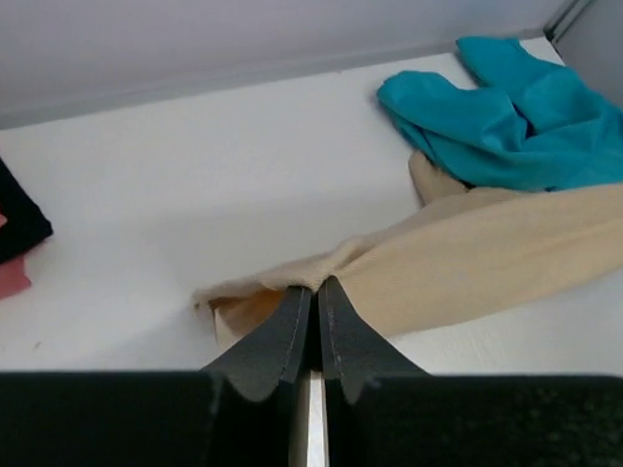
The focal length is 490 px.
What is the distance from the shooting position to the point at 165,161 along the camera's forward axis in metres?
0.579

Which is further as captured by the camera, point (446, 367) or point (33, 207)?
point (446, 367)

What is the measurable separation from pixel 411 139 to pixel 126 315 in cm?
41.1

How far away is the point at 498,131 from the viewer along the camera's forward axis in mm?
604

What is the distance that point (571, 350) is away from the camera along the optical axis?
1.923ft

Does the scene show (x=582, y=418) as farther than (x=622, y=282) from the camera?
No

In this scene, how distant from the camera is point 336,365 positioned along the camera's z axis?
0.081 meters

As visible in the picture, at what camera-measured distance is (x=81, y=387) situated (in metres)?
0.033

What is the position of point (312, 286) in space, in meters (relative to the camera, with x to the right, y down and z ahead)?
(0.000, 0.014, 0.132)

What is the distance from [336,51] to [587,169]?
1.289 feet

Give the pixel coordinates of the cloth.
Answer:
(518, 247)

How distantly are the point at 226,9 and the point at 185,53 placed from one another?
0.077 metres

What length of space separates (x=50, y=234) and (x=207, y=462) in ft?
1.723

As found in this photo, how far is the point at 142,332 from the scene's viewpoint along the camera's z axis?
0.496 metres

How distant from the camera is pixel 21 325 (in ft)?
1.564

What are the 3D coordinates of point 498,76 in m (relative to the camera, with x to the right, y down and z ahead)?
(0.282, -0.235, 0.724)

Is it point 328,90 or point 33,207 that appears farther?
point 328,90

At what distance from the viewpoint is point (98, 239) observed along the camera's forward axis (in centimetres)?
52.5
